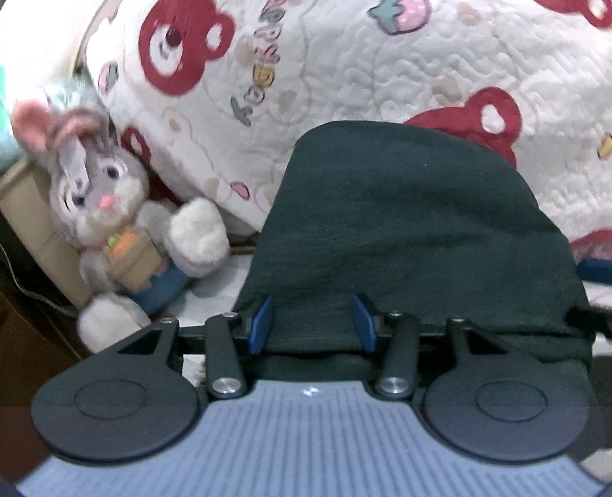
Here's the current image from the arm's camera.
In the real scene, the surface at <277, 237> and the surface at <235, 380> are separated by 12.9 cm, point to point.
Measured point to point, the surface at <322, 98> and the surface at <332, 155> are 17.1 cm apart.
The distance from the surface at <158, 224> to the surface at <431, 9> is 49.9 cm.
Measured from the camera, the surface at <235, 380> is 6.3 cm away.
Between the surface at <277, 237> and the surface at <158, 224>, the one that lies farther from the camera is the surface at <158, 224>.
